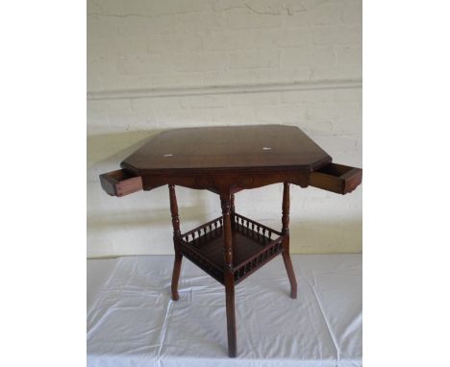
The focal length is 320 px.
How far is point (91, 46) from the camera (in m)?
1.617
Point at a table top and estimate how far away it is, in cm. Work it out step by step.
Position in the image: (228, 150)
Edge pixels: (124, 159), (320, 148)
Apparent size = sqrt((320 - 124)^2 + (159 - 148)^2) = 196 px
Physical size: about 74.0 cm
Distance = focal length * physical size / apparent size = 320 * 74.0 / 196 = 120.8 cm
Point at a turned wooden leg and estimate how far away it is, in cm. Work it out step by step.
Position in the image: (228, 274)
Edge pixels: (226, 195), (232, 354)
Apparent size = sqrt((232 - 226)^2 + (354 - 195)^2) = 159 px
Physical size: about 64.0 cm
Distance = focal length * physical size / apparent size = 320 * 64.0 / 159 = 128.8 cm
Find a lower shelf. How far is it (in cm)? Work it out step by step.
Position in the image: (243, 247)
Edge pixels: (182, 249), (281, 244)
Apparent size = sqrt((281 - 182)^2 + (249 - 244)^2) = 99 px
Physical size: about 46.4 cm
Distance = focal length * physical size / apparent size = 320 * 46.4 / 99 = 150.0 cm
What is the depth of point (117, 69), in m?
1.648
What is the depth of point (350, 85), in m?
1.632
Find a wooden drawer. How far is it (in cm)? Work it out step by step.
Position in the image: (337, 178)
Edge pixels: (310, 179), (362, 178)
Apparent size = sqrt((362 - 310)^2 + (179 - 178)^2) = 52 px
Physical size: about 16.0 cm
Distance = focal length * physical size / apparent size = 320 * 16.0 / 52 = 98.5 cm
